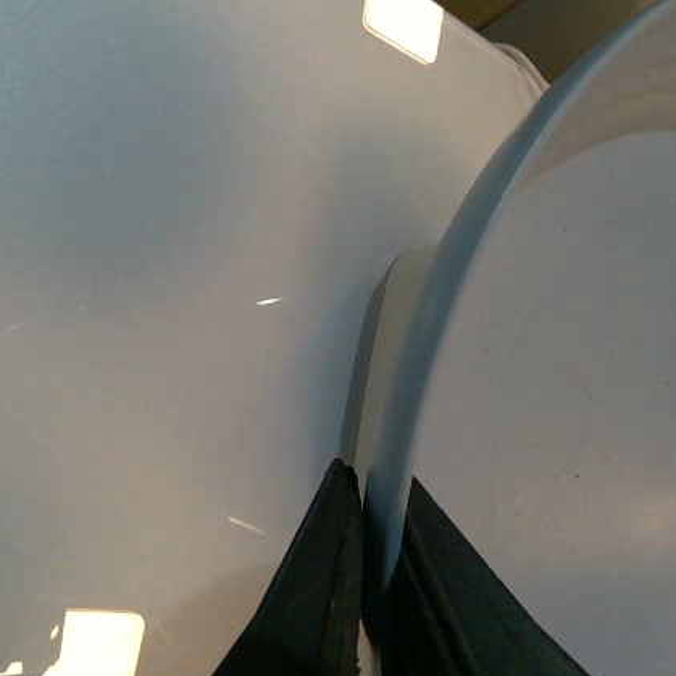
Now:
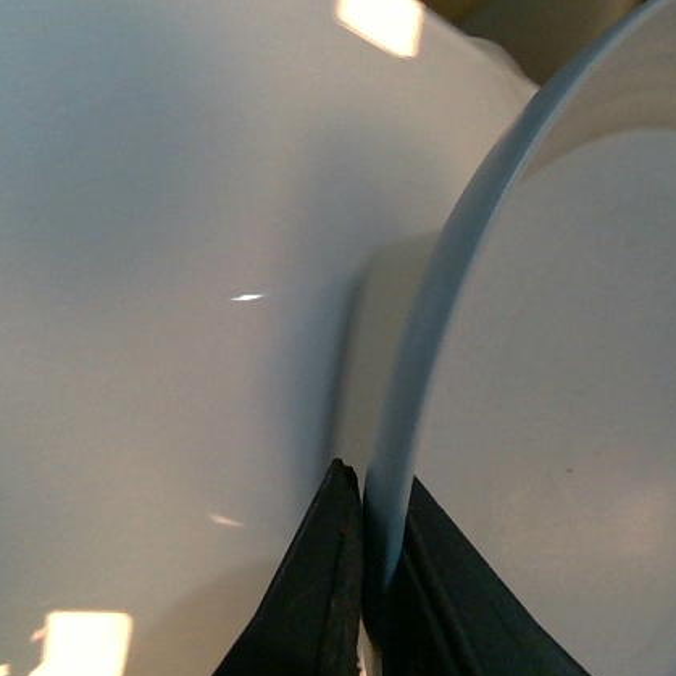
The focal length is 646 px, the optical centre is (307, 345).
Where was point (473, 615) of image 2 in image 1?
on the gripper
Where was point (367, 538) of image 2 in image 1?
on the gripper
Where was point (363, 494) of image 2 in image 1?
on the gripper
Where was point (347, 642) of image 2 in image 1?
on the gripper
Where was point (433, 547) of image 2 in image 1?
on the gripper
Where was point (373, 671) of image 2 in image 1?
on the gripper
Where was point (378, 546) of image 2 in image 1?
on the gripper
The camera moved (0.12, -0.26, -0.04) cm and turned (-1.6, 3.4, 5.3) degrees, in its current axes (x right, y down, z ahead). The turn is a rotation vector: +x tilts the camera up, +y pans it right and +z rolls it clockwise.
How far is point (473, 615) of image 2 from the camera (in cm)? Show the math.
In image 1: it moves with the camera, so can't triangulate
Depth by eye ≈ 7.0 cm
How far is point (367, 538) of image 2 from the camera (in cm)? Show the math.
In image 1: it moves with the camera, so can't triangulate
Depth by eye ≈ 8.5 cm
